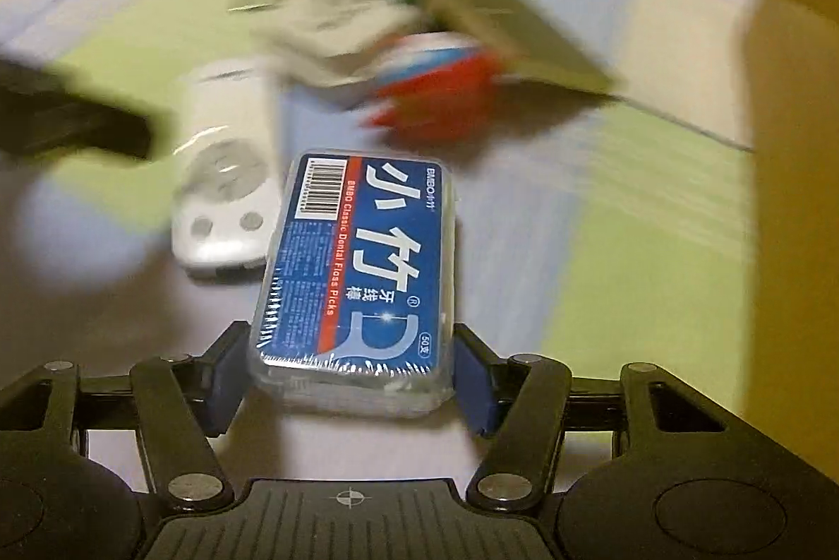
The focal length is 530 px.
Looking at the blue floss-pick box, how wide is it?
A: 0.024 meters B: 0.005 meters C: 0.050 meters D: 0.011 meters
C: 0.050 meters
